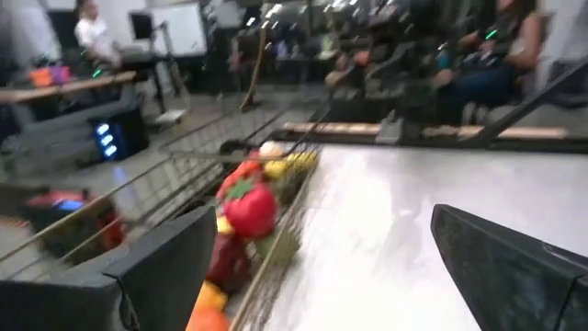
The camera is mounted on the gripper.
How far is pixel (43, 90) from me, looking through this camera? 2813 mm
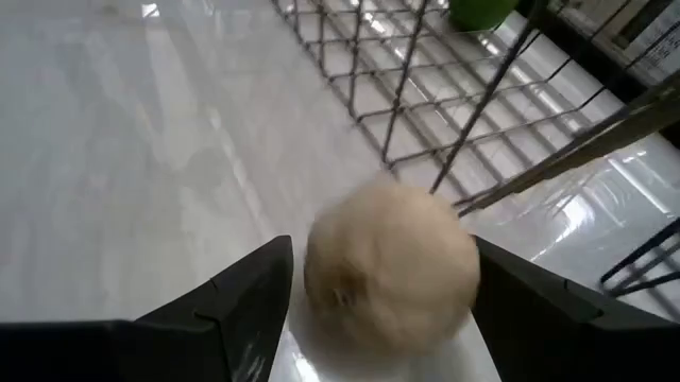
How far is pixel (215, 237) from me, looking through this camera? 122 mm
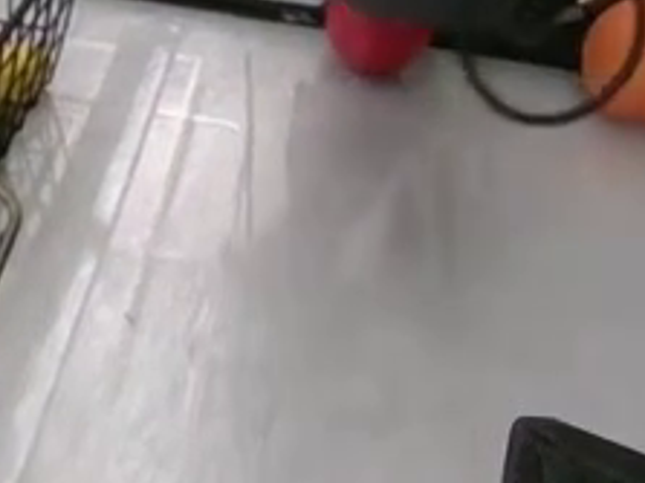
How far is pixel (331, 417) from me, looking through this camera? 441 mm
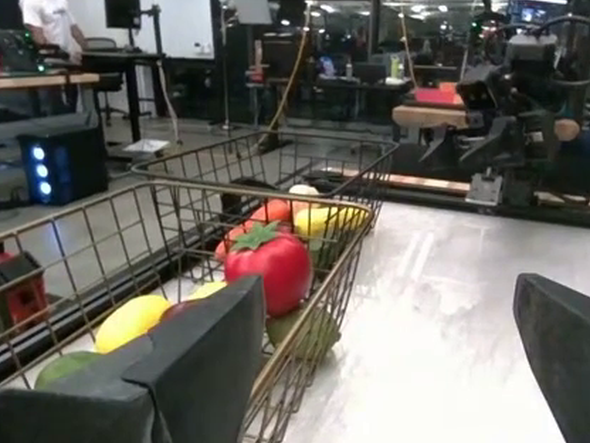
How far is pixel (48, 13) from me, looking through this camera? 3919 mm
